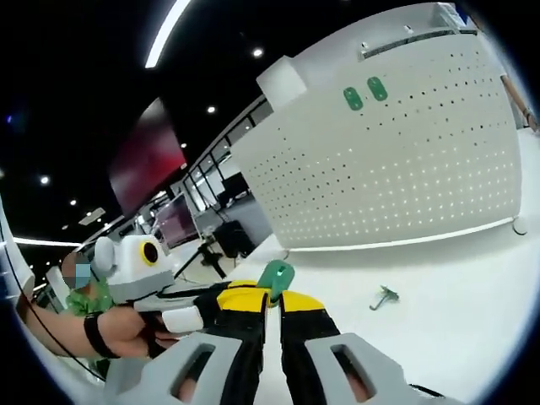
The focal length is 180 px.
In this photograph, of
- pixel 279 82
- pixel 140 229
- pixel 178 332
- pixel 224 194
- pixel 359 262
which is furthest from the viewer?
pixel 140 229

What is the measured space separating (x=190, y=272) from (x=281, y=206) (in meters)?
3.320

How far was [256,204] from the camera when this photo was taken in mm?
2326

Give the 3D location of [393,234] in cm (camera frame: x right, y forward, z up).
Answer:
(26.3, 32.2, -5.8)

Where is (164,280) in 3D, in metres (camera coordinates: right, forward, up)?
(-0.121, 0.161, -0.081)

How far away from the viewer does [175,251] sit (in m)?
0.807

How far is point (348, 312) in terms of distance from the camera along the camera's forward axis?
0.815ft

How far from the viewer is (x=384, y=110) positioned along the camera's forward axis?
0.225 meters

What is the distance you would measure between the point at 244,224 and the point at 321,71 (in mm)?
2676

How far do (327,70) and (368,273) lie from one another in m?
2.863

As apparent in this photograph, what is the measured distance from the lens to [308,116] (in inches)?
12.53

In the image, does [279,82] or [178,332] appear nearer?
[178,332]

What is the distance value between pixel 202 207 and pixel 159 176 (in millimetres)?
6330

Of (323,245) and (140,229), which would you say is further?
(140,229)

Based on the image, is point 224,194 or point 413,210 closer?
point 413,210

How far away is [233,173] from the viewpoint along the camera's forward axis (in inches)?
201.96

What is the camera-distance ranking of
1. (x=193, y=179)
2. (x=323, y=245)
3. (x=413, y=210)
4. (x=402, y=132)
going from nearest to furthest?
(x=402, y=132), (x=413, y=210), (x=323, y=245), (x=193, y=179)

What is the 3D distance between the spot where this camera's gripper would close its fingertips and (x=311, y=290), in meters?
0.266

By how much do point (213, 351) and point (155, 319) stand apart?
0.116m

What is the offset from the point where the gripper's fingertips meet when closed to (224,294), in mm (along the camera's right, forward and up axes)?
(-52, 4, -15)

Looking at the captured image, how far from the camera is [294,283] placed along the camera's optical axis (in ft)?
1.319

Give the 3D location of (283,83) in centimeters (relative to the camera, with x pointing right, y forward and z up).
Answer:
(15.6, 226.4, 194.5)

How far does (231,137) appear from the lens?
441.9 cm

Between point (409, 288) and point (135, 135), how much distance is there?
1047mm

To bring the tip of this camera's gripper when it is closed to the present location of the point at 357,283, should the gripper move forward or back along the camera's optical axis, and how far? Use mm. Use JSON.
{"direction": "forward", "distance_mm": 174}

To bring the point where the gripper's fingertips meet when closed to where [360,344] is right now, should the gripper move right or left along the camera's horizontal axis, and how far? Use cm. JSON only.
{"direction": "right", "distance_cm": 2.3}

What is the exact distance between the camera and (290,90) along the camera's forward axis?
2.267m
